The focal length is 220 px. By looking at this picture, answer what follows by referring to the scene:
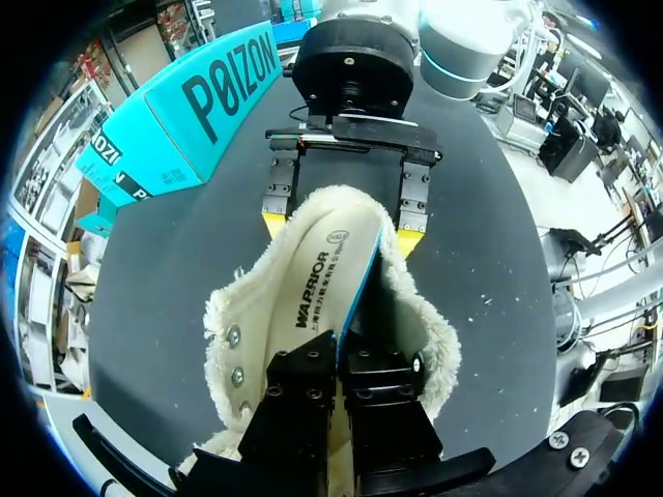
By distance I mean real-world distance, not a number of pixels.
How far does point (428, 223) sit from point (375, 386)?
6.37 inches

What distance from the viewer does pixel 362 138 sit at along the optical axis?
0.440 feet

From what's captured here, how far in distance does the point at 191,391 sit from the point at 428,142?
284 millimetres

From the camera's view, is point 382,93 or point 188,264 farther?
point 188,264

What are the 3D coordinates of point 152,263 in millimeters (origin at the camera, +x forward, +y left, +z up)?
(188, 215, -10)

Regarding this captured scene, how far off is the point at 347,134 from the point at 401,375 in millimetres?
144

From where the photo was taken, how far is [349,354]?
8.2cm

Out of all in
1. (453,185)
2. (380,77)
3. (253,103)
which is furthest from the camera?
(253,103)

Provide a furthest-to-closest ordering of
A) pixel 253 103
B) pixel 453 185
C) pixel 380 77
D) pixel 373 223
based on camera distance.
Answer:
pixel 253 103 → pixel 453 185 → pixel 373 223 → pixel 380 77

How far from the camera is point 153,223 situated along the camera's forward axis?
21.0cm

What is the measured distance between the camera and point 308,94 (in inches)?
4.53

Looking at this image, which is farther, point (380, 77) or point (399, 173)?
point (399, 173)

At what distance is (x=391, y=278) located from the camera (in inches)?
4.24

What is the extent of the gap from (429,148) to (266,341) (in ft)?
0.52

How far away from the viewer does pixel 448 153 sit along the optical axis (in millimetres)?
231

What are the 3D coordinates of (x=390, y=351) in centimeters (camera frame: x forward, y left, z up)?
(8.2, -2.1, -4.0)

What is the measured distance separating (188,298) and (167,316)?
0.04m

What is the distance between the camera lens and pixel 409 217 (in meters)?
0.14

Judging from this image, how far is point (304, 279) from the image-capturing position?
12.7 centimetres

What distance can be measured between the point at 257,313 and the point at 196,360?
123 mm

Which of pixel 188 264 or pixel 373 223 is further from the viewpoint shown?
pixel 188 264

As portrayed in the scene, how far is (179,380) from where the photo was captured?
140 millimetres

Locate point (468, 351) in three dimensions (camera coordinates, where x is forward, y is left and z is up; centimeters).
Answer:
(14.5, -10.8, -8.0)
